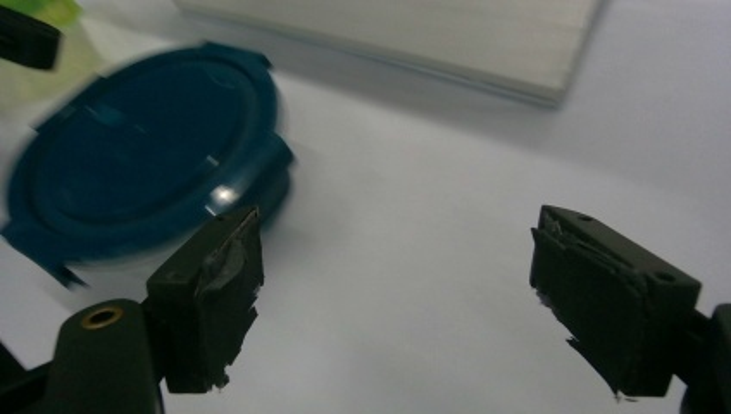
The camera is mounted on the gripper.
If you measured from the camera, would the spot at <57, 81> or the blurred container at <143, 164> be closer? Reply in plain English. Answer: The closer one is the blurred container at <143, 164>.
need distance the spot at <649, 373> to the blurred container at <143, 164>
[inches] A rough figure will do. Reply in plain English. Answer: Approximately 8 inches.
depth of the spot at <649, 373>
[inches] A rough figure will do. Reply in plain English. Answer: Roughly 3 inches.
Of the spot at <128, 131> and the spot at <602, 94>, which has the smaller depth? Reply in plain English. Answer: The spot at <128, 131>, by the look of it.
distance from the spot at <128, 131> to the spot at <602, 94>, in inches? A rough figure will do. Reply in plain English. Answer: It's about 12 inches.
Please determine how far apart the spot at <304, 56> and the spot at <468, 152> are. [inches] A rough figure will do. Reply in plain English. Answer: I'd say 7 inches.
